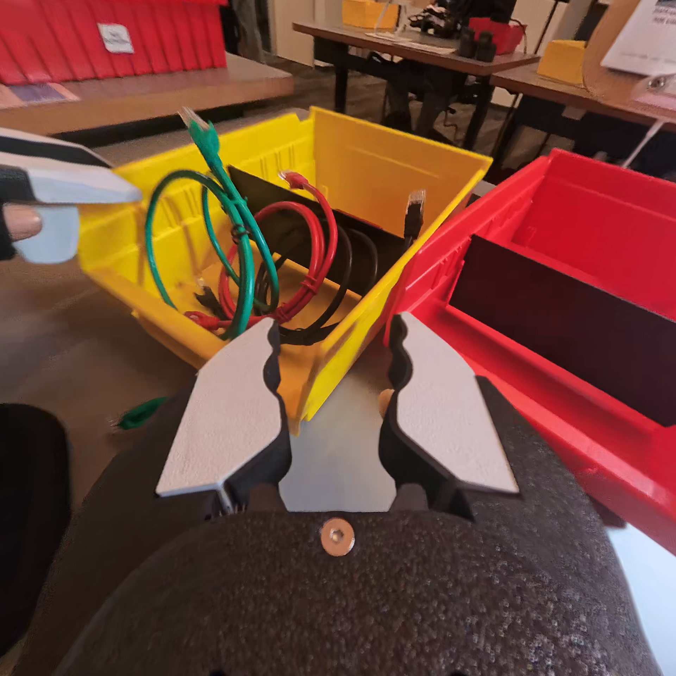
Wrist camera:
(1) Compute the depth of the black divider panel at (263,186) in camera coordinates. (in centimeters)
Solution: 25.2 cm
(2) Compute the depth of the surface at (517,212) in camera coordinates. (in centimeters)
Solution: 31.0 cm
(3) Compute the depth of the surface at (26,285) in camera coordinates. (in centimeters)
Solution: 26.3 cm
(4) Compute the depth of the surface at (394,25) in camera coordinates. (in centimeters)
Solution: 158.9 cm
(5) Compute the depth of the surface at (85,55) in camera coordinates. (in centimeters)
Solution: 45.8 cm
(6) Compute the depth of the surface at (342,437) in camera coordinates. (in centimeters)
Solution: 20.1 cm
